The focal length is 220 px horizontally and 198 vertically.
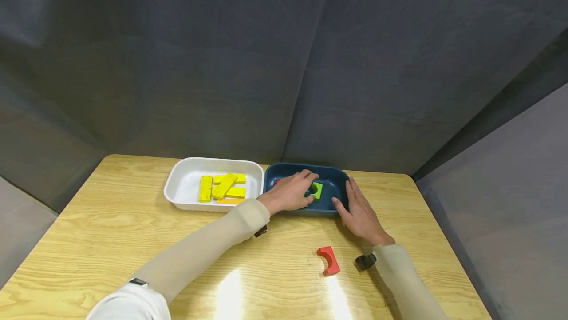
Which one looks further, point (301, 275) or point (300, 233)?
point (300, 233)

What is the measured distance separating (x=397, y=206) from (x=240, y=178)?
0.472m

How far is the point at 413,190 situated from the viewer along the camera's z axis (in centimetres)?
69.6

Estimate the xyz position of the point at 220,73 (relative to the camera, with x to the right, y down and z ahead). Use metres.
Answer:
(-0.113, -0.194, 0.442)

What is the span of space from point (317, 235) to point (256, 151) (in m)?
0.309

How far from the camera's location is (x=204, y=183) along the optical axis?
2.016 ft

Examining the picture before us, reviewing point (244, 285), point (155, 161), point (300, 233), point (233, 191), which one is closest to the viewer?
point (244, 285)

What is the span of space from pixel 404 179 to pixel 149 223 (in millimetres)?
774

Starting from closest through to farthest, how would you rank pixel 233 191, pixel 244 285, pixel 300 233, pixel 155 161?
pixel 244 285 → pixel 300 233 → pixel 233 191 → pixel 155 161

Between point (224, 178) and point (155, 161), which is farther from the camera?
point (155, 161)

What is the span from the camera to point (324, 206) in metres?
0.622

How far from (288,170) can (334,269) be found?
0.312 meters

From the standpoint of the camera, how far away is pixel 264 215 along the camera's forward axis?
0.417 m

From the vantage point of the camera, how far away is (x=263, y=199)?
17.94 inches

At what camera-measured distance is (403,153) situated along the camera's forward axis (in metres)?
0.655

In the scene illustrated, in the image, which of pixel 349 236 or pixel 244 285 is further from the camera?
pixel 349 236

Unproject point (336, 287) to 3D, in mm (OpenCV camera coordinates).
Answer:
(130, 310, 473)

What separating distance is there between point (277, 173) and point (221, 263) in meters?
0.290

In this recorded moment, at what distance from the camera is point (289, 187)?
0.481m

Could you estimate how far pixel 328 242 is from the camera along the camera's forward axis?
54.2 centimetres

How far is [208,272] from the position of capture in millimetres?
469

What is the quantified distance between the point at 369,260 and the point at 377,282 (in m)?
0.094

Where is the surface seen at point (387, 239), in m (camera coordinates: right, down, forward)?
(0.236, 0.189, 0.461)
